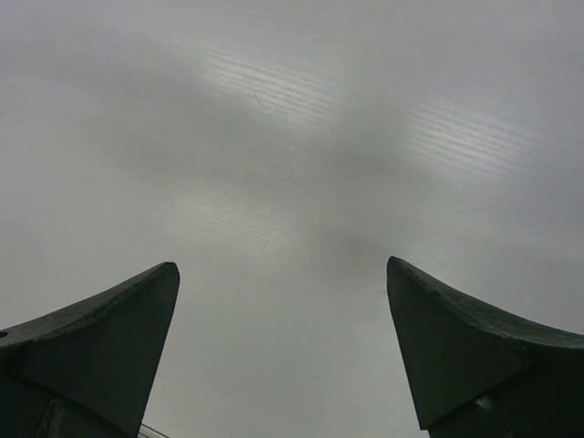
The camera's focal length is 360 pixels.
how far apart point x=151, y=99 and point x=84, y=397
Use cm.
distance from point x=151, y=99 to point x=84, y=397 is roughly 26.7 cm
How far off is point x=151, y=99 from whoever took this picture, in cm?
The camera is separated from point x=151, y=99 by 29.8 cm.
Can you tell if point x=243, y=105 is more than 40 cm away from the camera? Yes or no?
No.
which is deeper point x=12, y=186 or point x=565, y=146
In this photo, of point x=12, y=186 and point x=565, y=146, the more distant one is point x=12, y=186.
